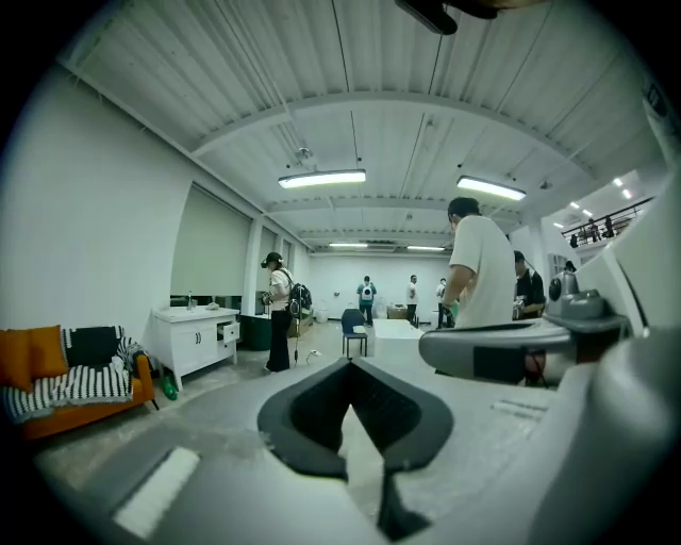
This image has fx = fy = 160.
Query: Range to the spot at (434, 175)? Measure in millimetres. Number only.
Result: 1881
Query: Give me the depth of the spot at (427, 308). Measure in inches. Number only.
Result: 189.7
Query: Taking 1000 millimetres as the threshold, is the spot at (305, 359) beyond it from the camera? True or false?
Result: true
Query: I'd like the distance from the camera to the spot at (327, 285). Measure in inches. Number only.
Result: 206.5
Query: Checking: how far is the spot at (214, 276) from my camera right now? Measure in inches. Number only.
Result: 83.3
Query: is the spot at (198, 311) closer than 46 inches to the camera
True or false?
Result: false
